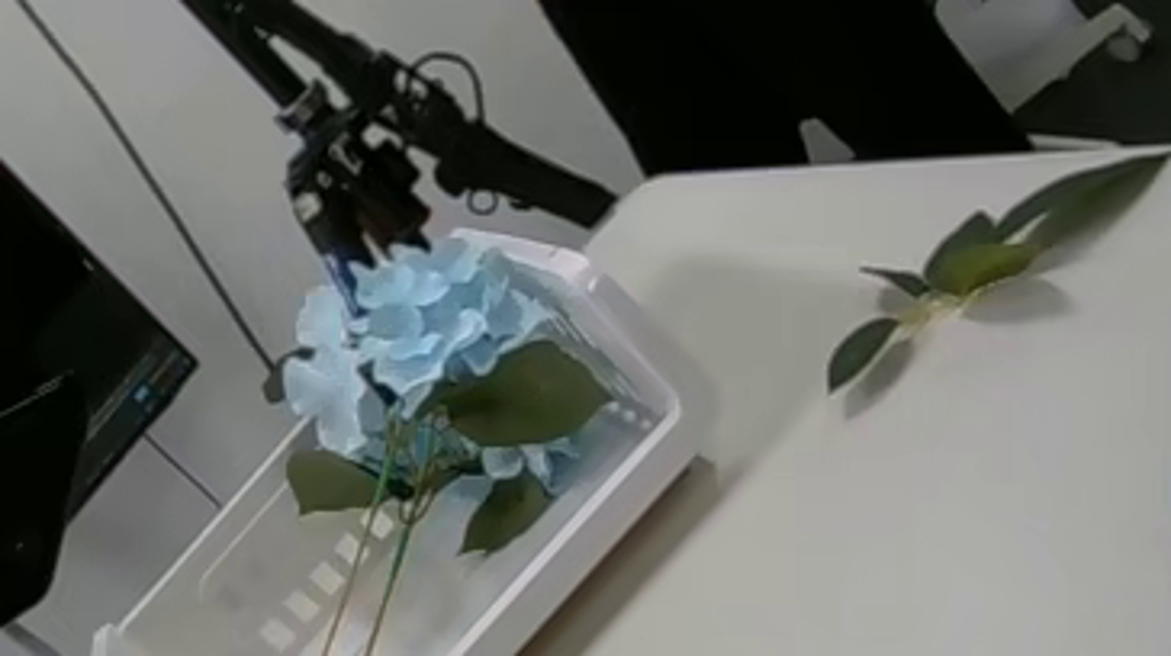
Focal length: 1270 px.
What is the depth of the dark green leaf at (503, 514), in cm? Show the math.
True size ≈ 5.7 cm
Edges: (468, 550), (539, 480)
Apparent size = √((539 − 468)² + (550 − 480)²) = 100 px
Distance from the camera = focal length × true size ÷ apparent size = 1270 × 5.7 ÷ 100 = 72.4 cm
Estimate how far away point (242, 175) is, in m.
2.221
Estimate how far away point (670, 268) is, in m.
0.845
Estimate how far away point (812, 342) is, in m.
0.629
